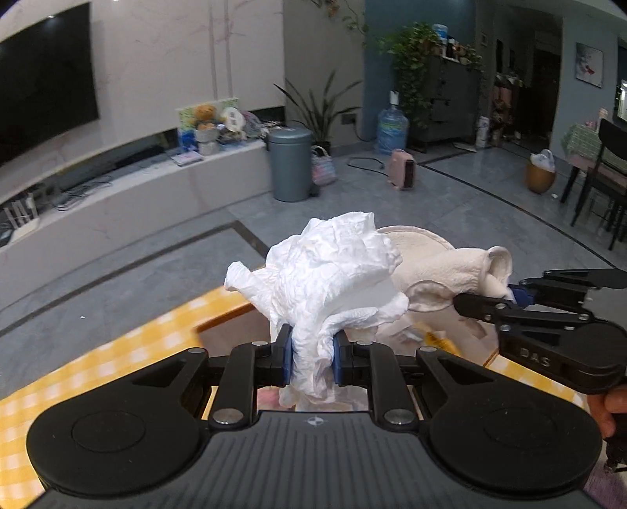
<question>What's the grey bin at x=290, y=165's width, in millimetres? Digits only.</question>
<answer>229</answer>
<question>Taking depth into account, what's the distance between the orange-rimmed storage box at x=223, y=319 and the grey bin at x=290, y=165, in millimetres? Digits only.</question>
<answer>1360</answer>
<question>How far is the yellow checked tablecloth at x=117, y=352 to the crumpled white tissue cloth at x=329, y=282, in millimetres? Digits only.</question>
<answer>406</answer>
